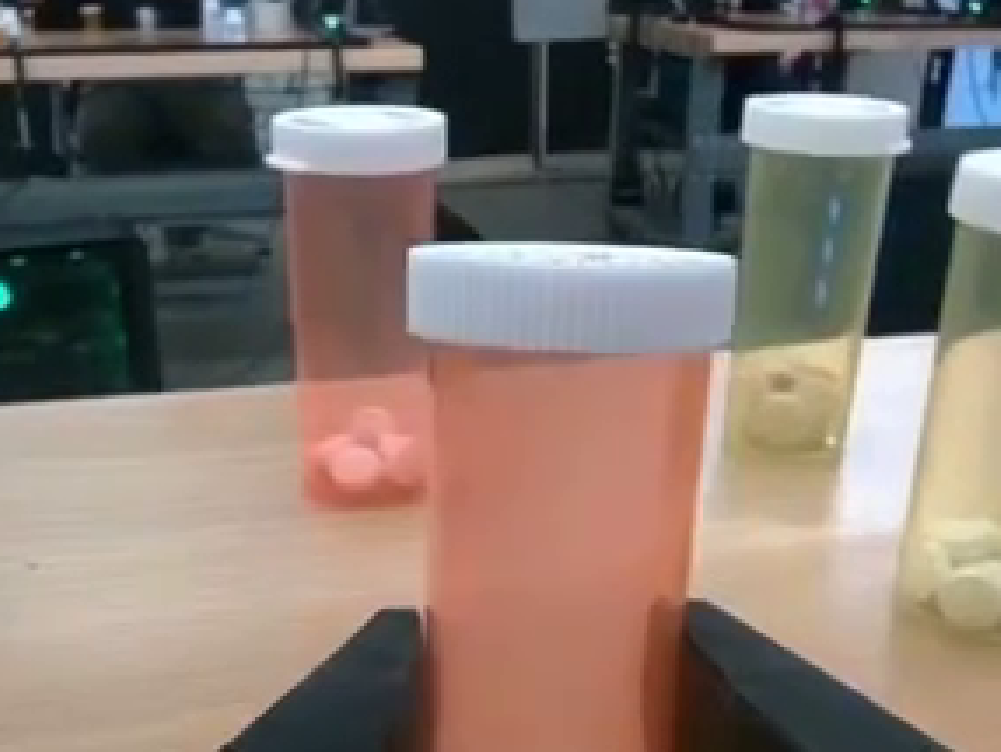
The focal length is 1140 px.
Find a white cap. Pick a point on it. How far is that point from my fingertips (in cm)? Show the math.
Where the fingertips would meet: at (539, 660), depth ~ 11.0 cm
White cap: at (512, 295), depth ~ 7.9 cm
Forward = object depth - fingertip depth = 7.9 - 11.0 = -3.1 cm
Right of the fingertips ~ -0.5 cm
Down from the fingertips ~ -3.1 cm
Total distance = sqrt(forward**2 + right**2 + down**2) = sqrt((-3.1)**2 + (-0.5)**2 + (-3.1)**2) = 4.4 cm
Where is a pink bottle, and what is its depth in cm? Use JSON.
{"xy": [575, 330], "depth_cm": 7.9}
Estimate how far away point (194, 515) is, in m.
0.18
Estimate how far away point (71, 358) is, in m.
2.69
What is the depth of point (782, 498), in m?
0.19
